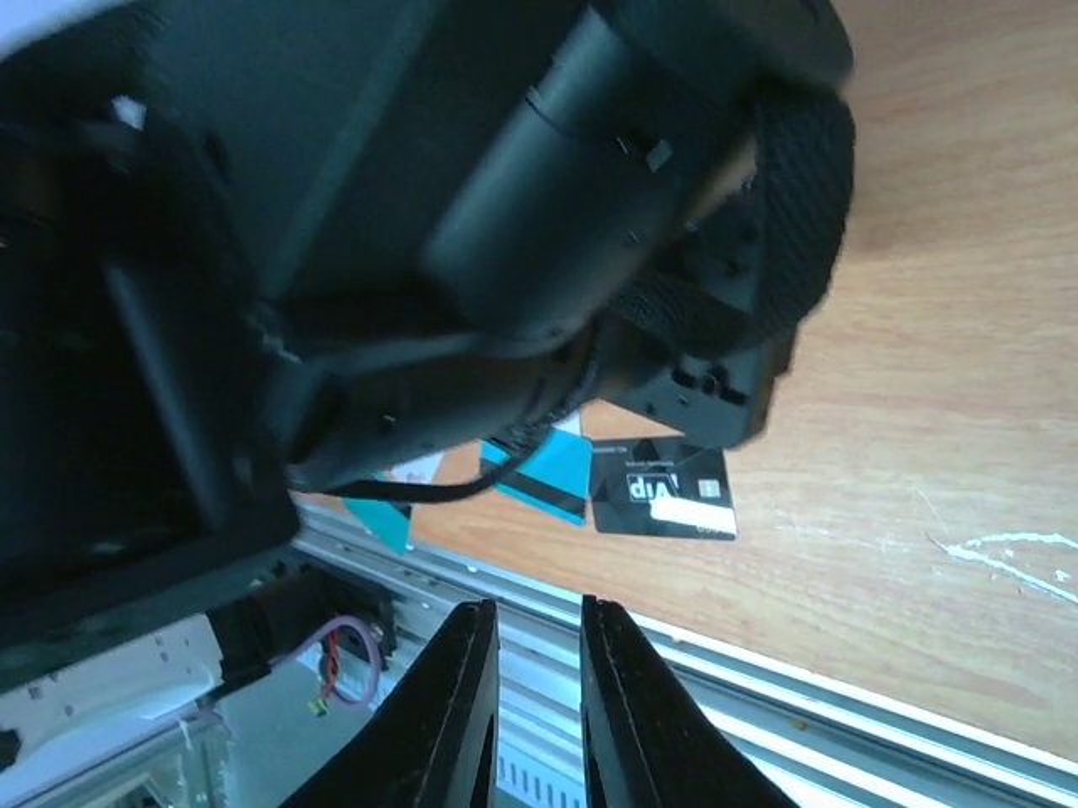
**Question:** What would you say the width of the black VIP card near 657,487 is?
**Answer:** ~5.3 cm

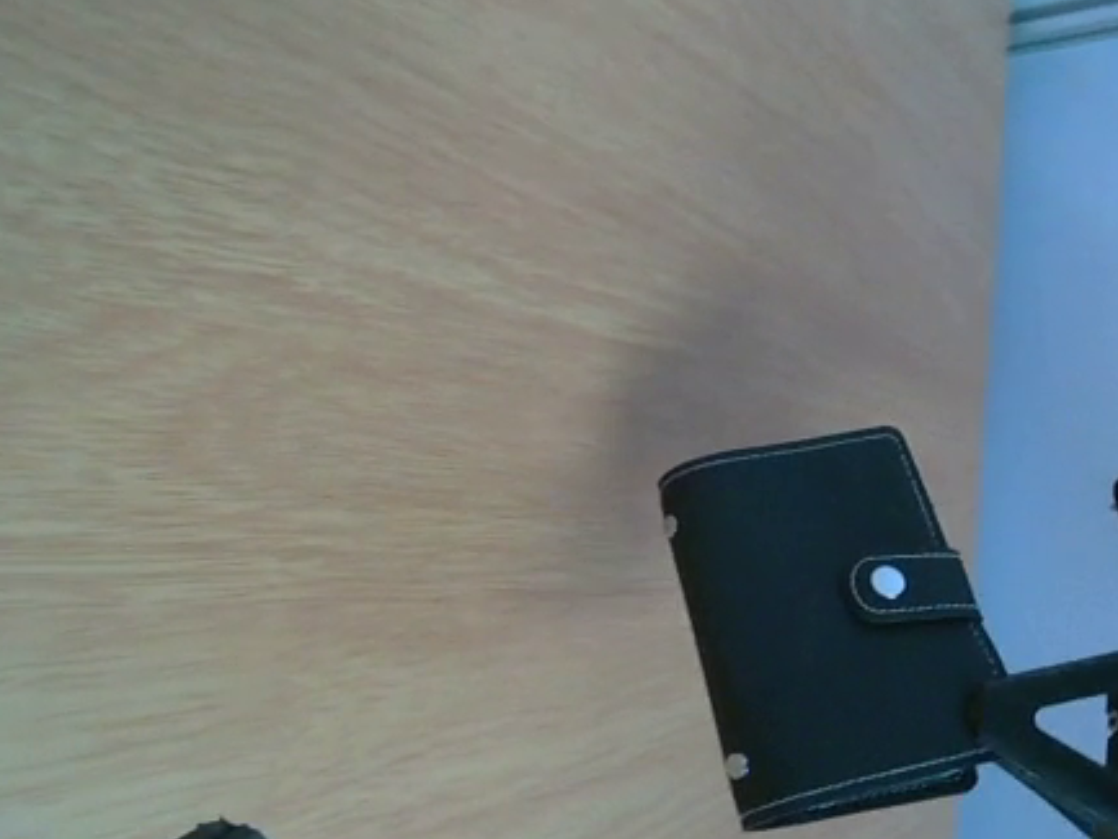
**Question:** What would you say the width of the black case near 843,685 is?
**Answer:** ~7.7 cm

